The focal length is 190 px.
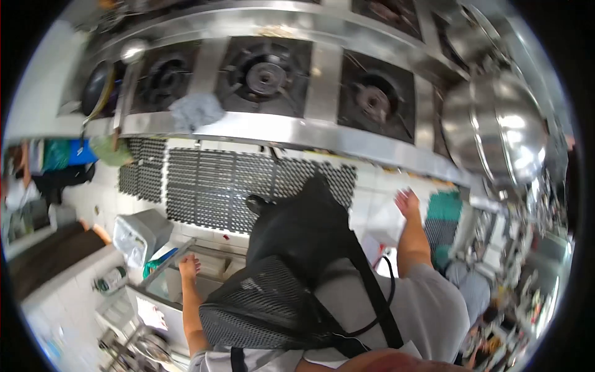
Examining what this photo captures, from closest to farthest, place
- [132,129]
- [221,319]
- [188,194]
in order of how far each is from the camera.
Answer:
[221,319] → [132,129] → [188,194]

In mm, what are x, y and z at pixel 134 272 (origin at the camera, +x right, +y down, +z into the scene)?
(-1561, 790, 1317)

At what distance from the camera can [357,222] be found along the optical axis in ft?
4.46

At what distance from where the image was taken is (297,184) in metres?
1.35

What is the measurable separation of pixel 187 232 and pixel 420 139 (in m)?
1.61

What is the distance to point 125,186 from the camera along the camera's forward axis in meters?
1.21

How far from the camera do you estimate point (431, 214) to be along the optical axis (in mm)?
1421

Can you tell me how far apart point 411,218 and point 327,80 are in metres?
0.51

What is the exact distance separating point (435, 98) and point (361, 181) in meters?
0.89

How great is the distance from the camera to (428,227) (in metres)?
1.45

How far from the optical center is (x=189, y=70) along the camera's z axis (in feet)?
1.60

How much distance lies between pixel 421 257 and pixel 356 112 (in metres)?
0.45

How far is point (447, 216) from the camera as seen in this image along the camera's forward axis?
4.742ft

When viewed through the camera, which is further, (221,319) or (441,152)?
(441,152)

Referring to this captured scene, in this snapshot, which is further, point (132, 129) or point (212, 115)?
point (132, 129)

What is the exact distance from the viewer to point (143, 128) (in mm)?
557

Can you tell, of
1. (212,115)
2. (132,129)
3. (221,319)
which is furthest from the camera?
(132,129)

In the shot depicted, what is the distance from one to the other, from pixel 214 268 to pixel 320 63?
1266 mm

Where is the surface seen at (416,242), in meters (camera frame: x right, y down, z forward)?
(0.338, 0.131, 0.417)

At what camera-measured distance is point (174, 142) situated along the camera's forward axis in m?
1.21

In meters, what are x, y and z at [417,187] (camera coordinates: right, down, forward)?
(1.036, -0.056, 1.297)

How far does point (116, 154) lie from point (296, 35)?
1.64 m
